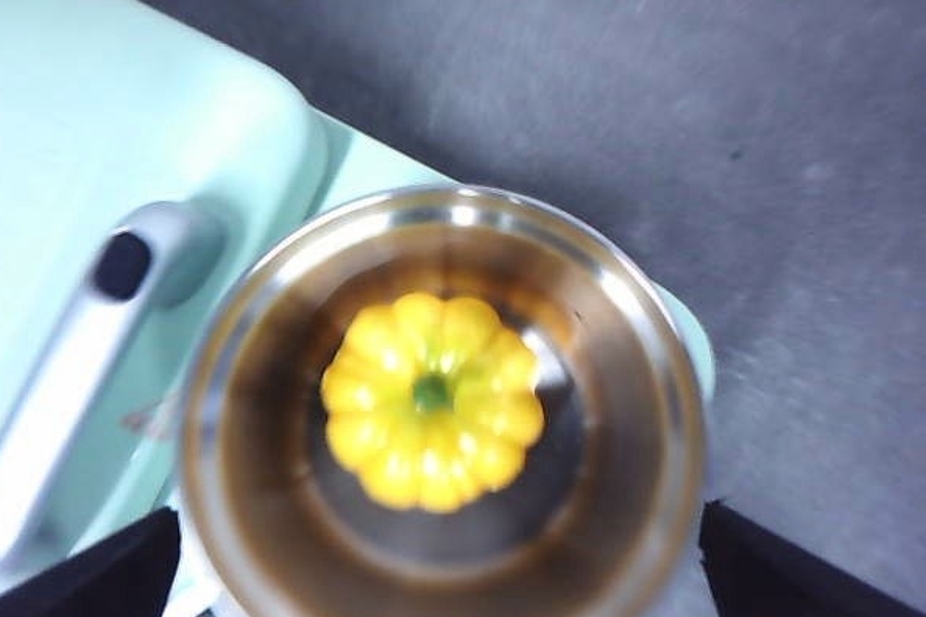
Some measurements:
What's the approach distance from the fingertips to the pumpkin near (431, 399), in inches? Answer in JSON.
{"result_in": 4.3}

